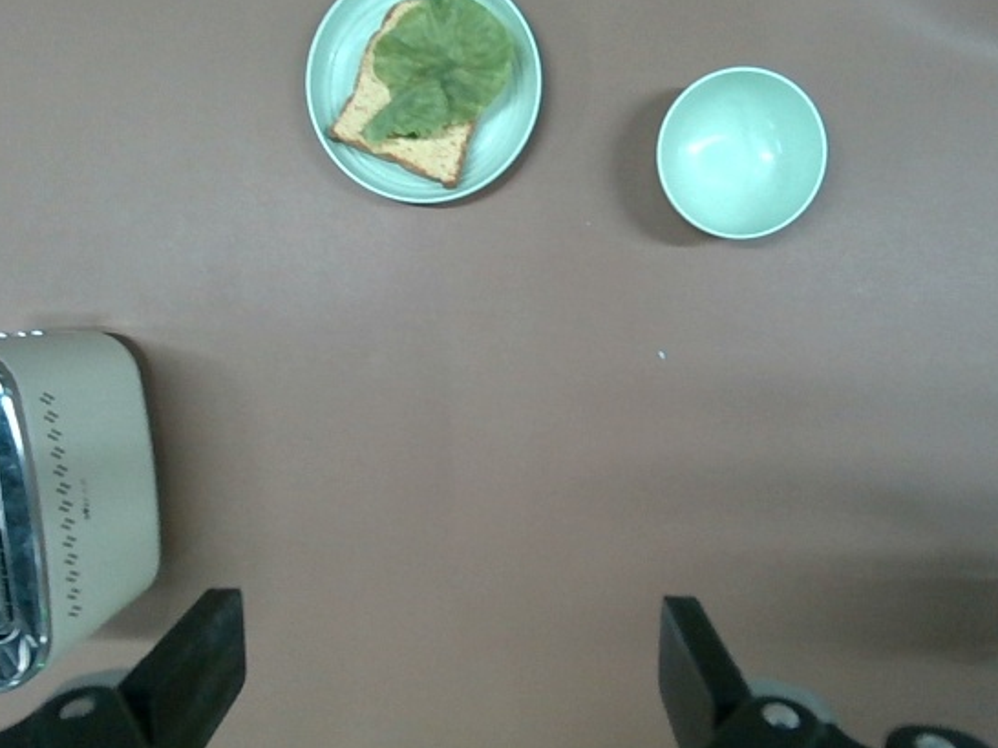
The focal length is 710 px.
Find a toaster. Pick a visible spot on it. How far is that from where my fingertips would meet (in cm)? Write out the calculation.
Where the fingertips would meet: pixel (452, 634), depth ≈ 16.4 cm
Toaster: pixel (30, 454), depth ≈ 48.2 cm
Forward = object depth - fingertip depth = 48.2 - 16.4 = 31.8 cm
Right of the fingertips ≈ -31.0 cm
Down from the fingertips ≈ -0.2 cm
Total distance = √(forward² + right² + down²) = √(31.8² + (-31.0)² + (-0.2)²) = 44.4 cm
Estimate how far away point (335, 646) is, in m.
0.67
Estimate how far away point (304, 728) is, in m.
0.68
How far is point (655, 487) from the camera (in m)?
0.64
